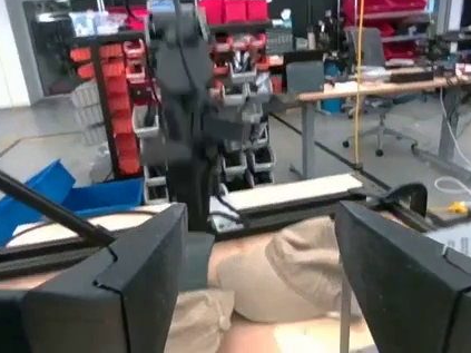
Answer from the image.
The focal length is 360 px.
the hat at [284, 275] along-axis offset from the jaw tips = 305 millimeters
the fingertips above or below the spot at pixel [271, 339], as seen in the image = above
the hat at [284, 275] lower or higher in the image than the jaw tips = lower
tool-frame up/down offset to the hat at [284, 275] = 267 millimeters down
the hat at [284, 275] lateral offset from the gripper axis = 68 millimeters right
